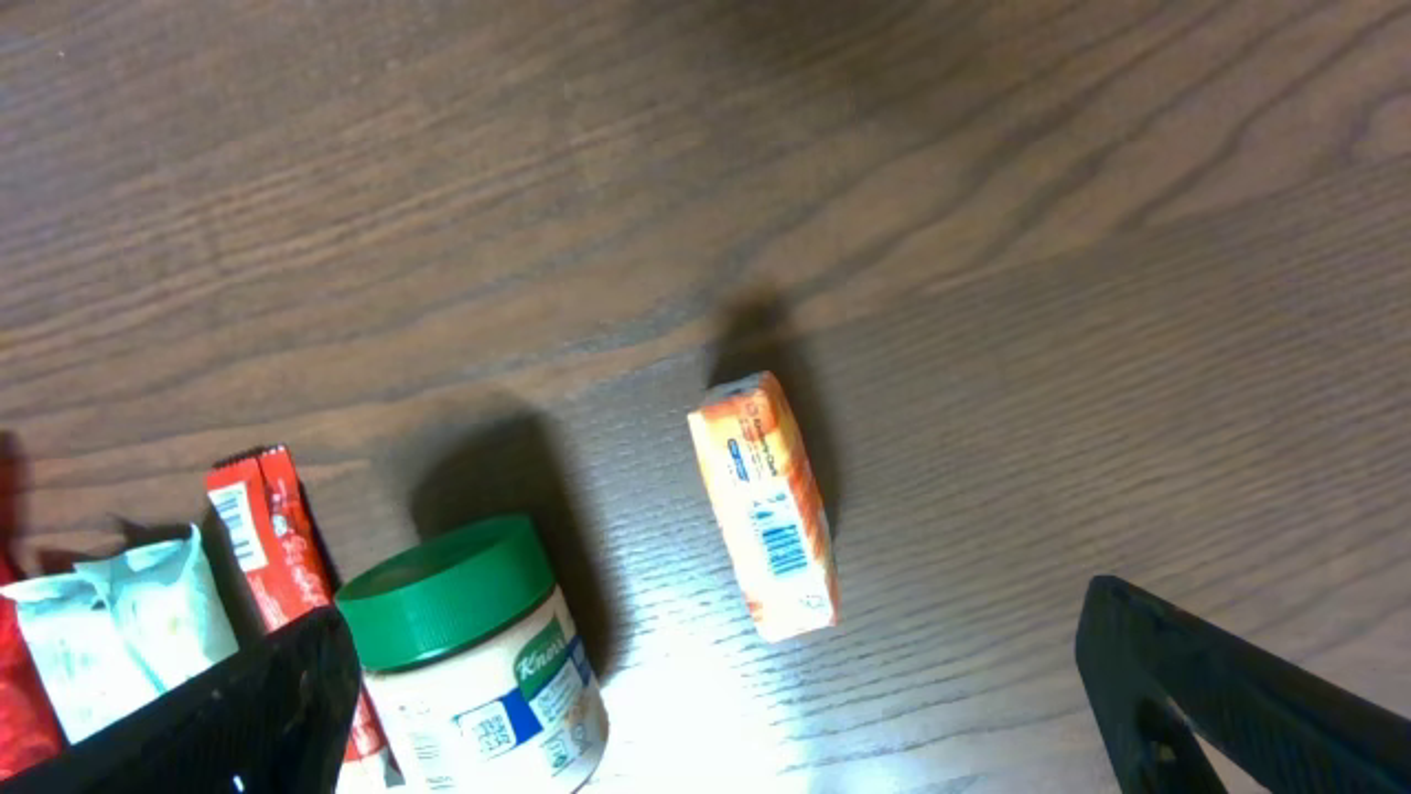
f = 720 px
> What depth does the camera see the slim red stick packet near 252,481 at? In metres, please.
It's 0.269 metres away.
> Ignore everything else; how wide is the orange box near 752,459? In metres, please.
Roughly 0.031 metres.
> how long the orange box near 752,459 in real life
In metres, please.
Roughly 0.077 metres at its longest.
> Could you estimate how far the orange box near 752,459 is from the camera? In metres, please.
Looks like 0.206 metres.
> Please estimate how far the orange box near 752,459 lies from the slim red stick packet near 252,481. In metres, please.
Around 0.195 metres.
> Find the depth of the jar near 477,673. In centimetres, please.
Approximately 20.9 centimetres.
